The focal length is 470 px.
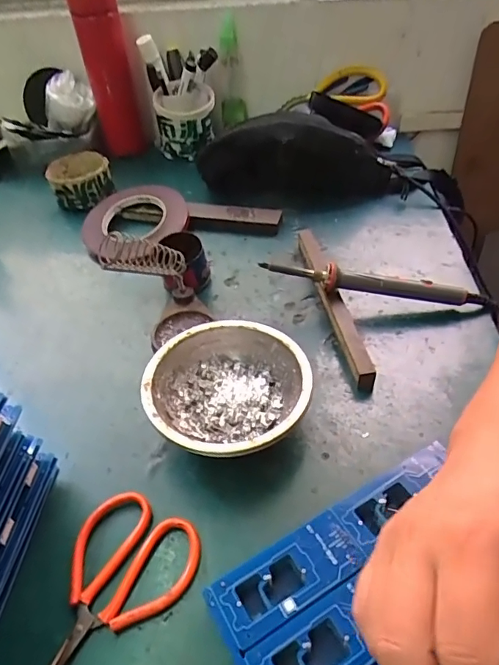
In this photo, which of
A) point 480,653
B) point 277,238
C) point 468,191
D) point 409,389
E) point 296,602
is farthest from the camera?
point 468,191

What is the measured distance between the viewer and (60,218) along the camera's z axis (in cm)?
65.6

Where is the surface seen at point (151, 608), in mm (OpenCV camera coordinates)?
(-61, 171, 292)

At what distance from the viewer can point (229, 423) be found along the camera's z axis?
1.248 ft

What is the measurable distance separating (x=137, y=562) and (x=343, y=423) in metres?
0.184

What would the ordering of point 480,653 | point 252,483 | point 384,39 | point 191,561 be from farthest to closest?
point 384,39 > point 252,483 > point 191,561 > point 480,653

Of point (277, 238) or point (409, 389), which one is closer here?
point (409, 389)

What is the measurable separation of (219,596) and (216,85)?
0.670 m

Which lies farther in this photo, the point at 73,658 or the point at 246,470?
the point at 246,470

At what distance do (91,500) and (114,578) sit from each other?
6.5cm

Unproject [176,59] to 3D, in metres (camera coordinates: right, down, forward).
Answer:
(-0.106, -0.395, 0.687)

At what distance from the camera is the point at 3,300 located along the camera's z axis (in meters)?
0.535

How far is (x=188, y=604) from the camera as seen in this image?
0.299 meters

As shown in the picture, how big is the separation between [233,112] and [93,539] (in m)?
0.647

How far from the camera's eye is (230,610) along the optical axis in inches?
10.96

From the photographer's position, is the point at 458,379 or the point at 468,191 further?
the point at 468,191

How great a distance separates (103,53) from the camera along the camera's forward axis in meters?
0.642

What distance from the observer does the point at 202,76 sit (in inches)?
26.03

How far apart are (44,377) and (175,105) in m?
0.435

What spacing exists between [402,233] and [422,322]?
14.6cm

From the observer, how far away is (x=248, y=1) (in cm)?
63.4

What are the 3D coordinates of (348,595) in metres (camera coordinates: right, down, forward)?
(0.058, 0.156, 0.280)

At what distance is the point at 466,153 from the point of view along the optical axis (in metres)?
0.751
